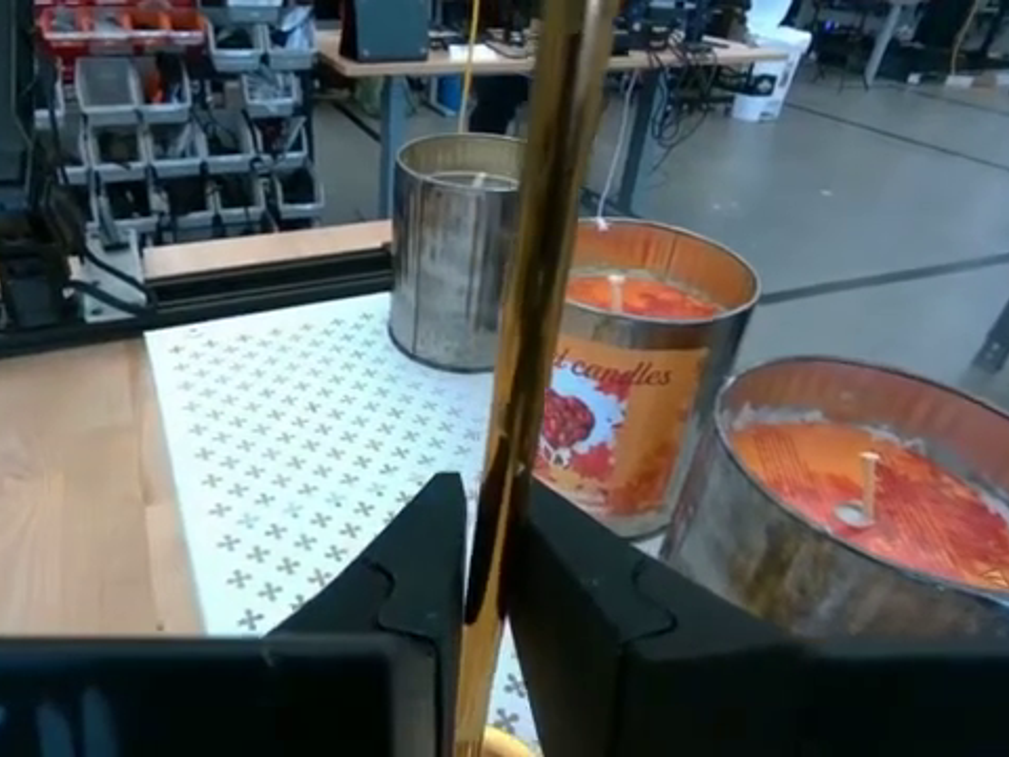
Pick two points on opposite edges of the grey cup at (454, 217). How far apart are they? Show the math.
Actual size ≈ 11.2 cm
Opposite edges: (444, 369), (461, 134)
Size in pixels = √((461 - 444)² + (369 - 134)²) = 236 px
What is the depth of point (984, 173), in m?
3.737
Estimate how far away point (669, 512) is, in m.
0.233
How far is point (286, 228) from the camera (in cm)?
220.5
